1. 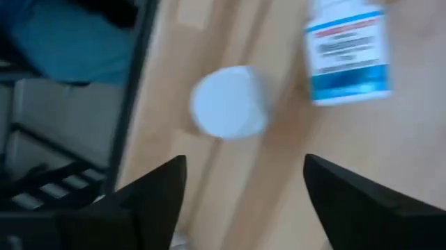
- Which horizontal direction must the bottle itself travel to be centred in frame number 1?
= left
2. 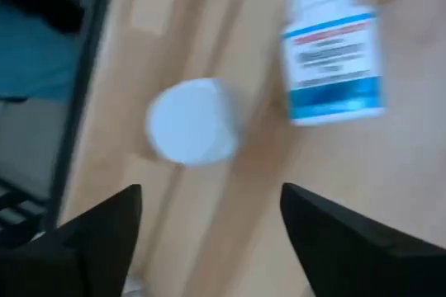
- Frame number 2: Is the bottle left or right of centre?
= right
